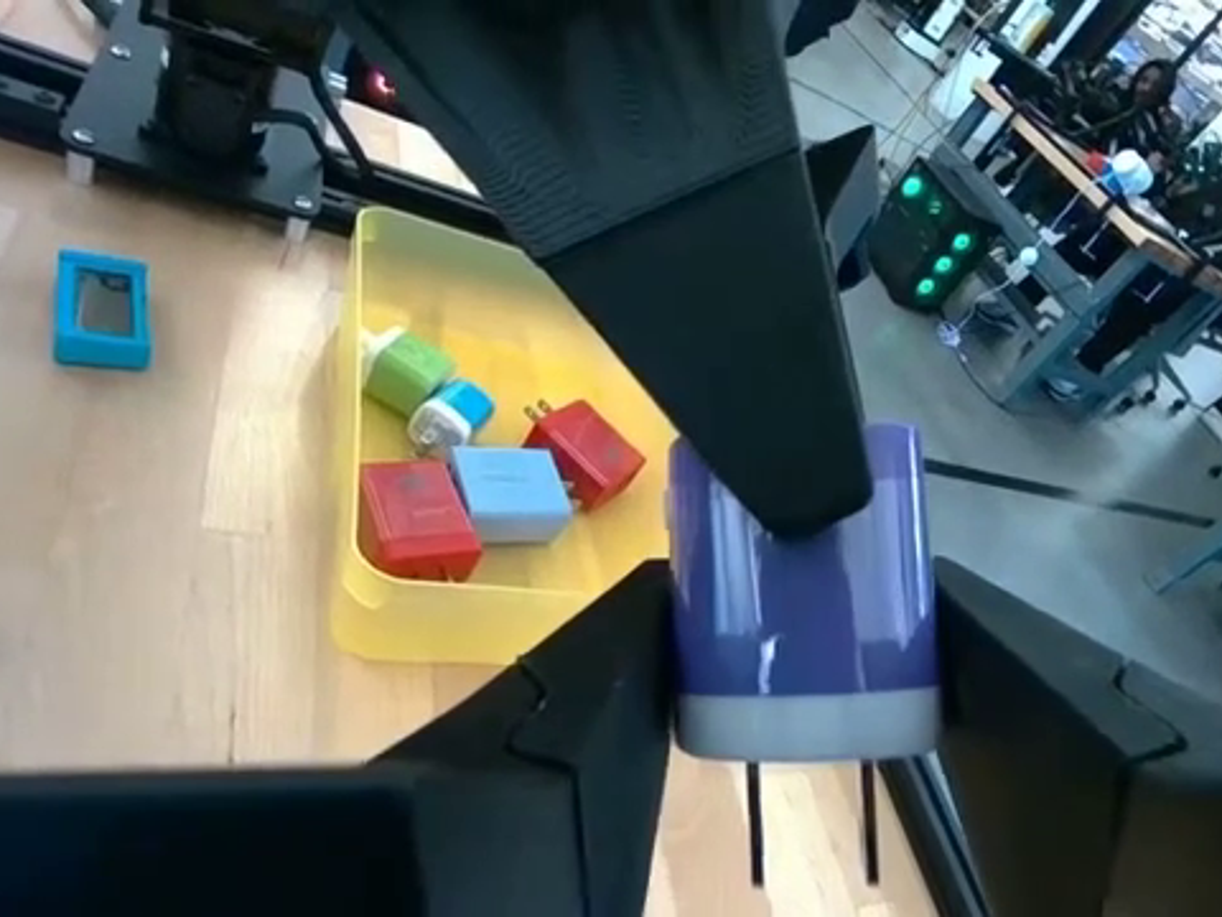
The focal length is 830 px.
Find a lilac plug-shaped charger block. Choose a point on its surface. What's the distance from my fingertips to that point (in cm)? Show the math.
Where the fingertips would meet: pixel (807, 595), depth ≈ 10.9 cm
Lilac plug-shaped charger block: pixel (800, 612), depth ≈ 8.4 cm
Ahead = object depth − fingertip depth = 8.4 − 10.9 = -2.5 cm
Right of the fingertips ≈ -0.3 cm
Down from the fingertips ≈ -0.2 cm
Straight-line distance = √(ahead² + right² + down²) = √((-2.5)² + (-0.3)² + (-0.2)²) = 2.5 cm
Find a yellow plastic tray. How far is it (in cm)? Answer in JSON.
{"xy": [444, 284], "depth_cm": 51.2}
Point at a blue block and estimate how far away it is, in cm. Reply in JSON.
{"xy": [100, 340], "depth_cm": 36.6}
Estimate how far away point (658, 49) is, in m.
0.079
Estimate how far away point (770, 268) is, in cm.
8.0
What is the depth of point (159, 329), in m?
0.406
